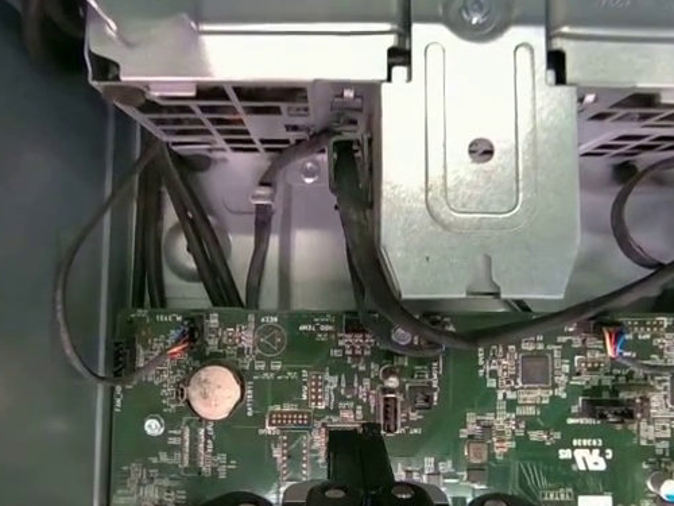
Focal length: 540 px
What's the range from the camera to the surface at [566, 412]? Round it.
Roughly 21 cm from the viewpoint.
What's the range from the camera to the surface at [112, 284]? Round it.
Roughly 21 cm from the viewpoint.
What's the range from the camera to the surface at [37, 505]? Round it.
Roughly 16 cm from the viewpoint.
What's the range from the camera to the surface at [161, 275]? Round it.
Roughly 22 cm from the viewpoint.
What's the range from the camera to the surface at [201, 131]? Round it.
Roughly 18 cm from the viewpoint.
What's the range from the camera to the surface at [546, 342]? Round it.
Roughly 21 cm from the viewpoint.
